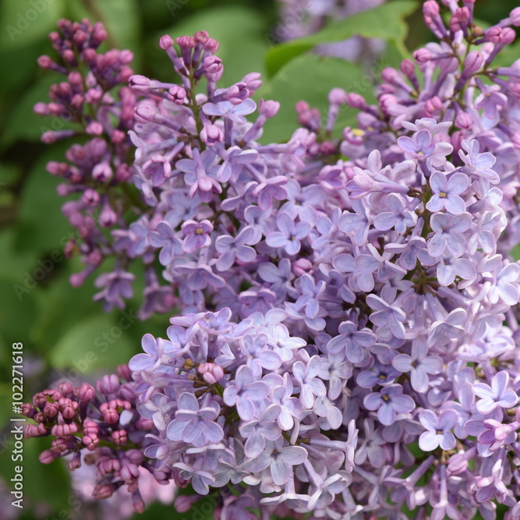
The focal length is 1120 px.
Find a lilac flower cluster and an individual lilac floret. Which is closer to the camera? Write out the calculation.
Lilac flower cluster: pixel (95, 143), depth ≈ 36.8 cm
Individual lilac floret: pixel (196, 422), depth ≈ 31.5 cm
Comparison: 31.5 < 36.8
Closer to the camera: individual lilac floret
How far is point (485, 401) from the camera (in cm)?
32.9
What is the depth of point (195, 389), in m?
0.319
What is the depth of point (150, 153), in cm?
34.6
